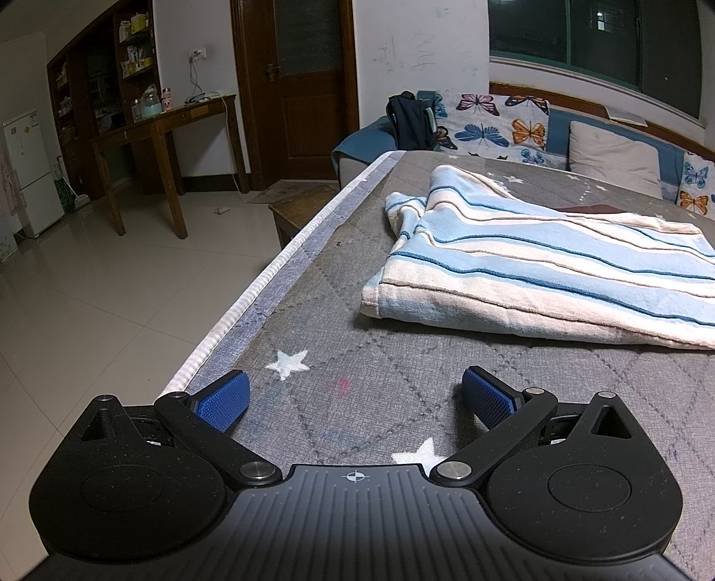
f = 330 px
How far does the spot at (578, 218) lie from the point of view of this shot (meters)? 0.237 m.
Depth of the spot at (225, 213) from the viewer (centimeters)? 202.4 cm.
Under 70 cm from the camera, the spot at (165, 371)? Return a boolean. False
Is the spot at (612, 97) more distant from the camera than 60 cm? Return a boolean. True
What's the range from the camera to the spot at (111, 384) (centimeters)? 94.2 cm.
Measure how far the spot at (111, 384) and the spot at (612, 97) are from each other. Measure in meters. 2.876 m.
